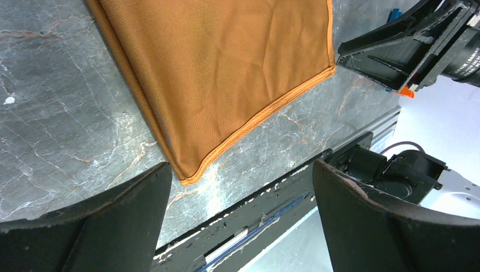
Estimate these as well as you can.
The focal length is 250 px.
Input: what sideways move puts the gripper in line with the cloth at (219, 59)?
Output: 0.018 metres left
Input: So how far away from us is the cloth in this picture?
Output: roughly 0.208 metres
